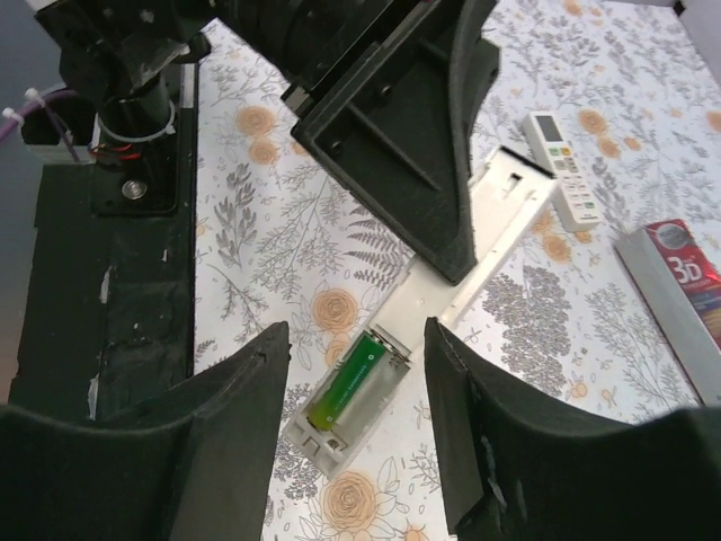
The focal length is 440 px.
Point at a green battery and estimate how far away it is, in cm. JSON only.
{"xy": [366, 354], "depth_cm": 17.8}
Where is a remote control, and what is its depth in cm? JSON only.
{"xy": [575, 202], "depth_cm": 45.3}
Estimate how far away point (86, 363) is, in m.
0.33
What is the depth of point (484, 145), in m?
0.49
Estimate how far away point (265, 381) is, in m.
0.11
